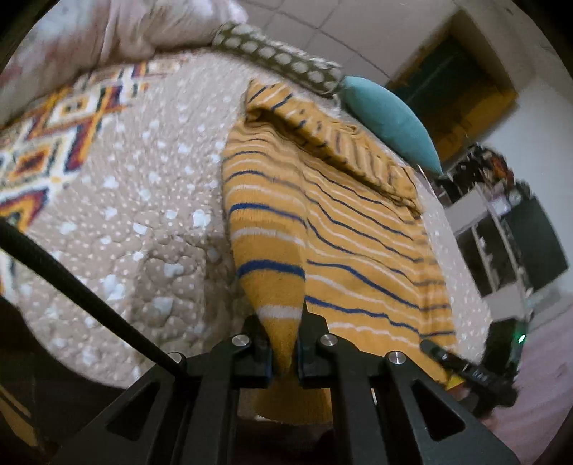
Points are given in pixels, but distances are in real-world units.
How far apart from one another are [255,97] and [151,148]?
0.571ft

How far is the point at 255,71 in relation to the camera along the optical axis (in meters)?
0.463

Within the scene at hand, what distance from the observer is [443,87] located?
199.7cm

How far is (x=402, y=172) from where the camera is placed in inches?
17.12

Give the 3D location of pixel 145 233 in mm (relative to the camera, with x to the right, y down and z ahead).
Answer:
(-107, -5, 146)

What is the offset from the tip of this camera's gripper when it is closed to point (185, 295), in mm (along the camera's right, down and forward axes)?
(-70, 5, 10)

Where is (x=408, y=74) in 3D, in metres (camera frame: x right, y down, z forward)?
(1.731, -2.297, 2.037)

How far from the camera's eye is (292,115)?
0.284 meters

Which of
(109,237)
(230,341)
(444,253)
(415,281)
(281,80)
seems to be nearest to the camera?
(230,341)

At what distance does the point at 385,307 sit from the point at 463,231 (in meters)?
1.838

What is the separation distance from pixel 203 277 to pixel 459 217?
6.777 feet

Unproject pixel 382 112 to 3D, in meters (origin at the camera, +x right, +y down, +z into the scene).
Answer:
(0.292, -0.379, 0.525)

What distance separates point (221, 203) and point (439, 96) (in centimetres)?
374.2

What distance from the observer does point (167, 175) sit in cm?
18.6

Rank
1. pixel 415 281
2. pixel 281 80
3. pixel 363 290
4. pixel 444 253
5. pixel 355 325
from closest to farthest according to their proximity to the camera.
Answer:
pixel 355 325 < pixel 363 290 < pixel 415 281 < pixel 444 253 < pixel 281 80

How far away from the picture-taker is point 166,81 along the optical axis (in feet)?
0.880

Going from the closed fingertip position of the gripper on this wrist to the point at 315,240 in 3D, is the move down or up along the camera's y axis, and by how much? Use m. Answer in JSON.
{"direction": "up", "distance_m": 0.034}

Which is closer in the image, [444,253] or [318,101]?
[444,253]

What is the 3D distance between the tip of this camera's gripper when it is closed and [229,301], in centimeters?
5.1

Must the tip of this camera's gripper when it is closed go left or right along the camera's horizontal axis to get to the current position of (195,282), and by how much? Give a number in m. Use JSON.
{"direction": "left", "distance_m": 0.065}

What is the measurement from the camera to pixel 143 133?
19.4cm

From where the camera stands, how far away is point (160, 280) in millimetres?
135

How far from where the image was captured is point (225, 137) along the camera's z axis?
0.258 meters

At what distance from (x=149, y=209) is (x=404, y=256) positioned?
1.045 feet

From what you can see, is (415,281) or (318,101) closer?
(415,281)

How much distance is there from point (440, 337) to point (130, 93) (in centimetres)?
57.0

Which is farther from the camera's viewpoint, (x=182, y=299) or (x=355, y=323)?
(x=355, y=323)
